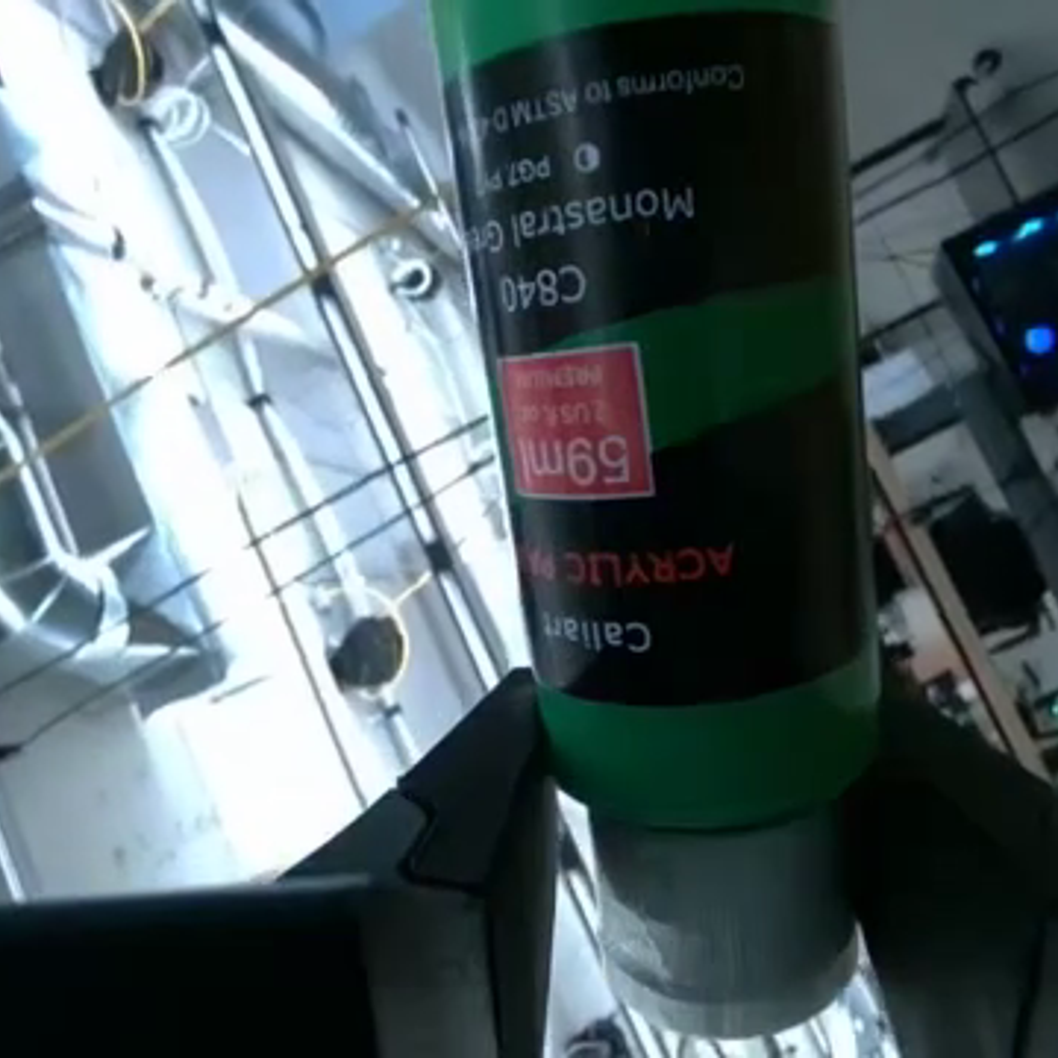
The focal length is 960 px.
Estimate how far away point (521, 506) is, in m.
0.08
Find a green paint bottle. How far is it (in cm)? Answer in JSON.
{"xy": [645, 113], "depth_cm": 6.8}
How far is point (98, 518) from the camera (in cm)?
315.4
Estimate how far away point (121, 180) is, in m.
3.60
